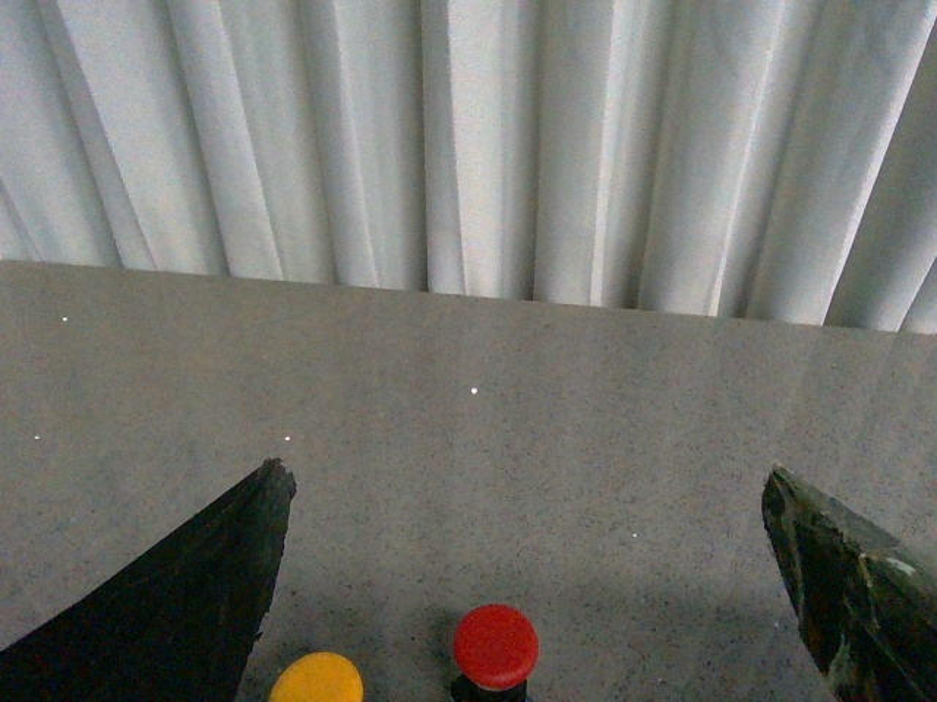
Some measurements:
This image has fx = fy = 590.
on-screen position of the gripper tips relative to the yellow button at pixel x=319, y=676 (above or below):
Above.
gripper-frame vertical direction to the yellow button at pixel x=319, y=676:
Down.
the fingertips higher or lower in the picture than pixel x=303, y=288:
Lower.
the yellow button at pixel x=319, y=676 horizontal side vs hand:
Left.
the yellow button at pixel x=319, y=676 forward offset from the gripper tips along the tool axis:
7 cm.
